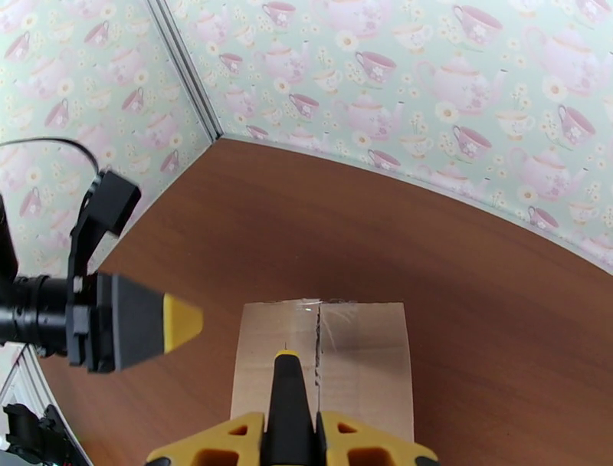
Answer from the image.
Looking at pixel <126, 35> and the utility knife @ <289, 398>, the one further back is pixel <126, 35>.
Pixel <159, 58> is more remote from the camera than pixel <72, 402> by 16.3 centimeters.
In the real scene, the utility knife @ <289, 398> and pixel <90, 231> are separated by 21.5 centimeters, point to point.
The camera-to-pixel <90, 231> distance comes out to 21.9 centimeters.
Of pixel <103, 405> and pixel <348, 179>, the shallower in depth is pixel <103, 405>.
